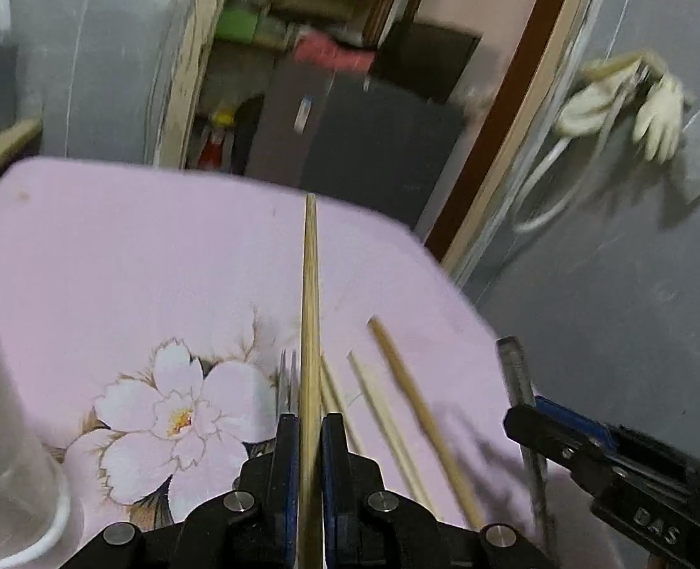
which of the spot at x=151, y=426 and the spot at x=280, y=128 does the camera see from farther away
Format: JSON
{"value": "spot at x=280, y=128"}
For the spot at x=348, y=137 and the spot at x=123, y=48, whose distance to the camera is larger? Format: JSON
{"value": "spot at x=348, y=137"}
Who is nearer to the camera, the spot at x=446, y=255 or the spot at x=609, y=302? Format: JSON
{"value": "spot at x=609, y=302"}
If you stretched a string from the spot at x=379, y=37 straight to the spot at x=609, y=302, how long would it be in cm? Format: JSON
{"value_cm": 153.4}
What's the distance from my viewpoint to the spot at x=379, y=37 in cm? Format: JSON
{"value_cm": 156.9}
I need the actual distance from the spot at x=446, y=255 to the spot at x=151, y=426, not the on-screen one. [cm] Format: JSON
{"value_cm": 92.1}
